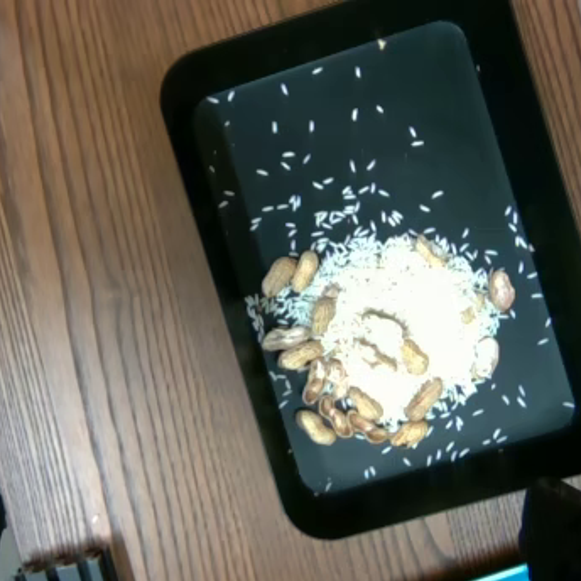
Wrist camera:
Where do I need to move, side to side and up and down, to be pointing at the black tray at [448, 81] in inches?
4.2 in right and 1.9 in up
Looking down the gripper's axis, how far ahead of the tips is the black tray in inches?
10.6 in
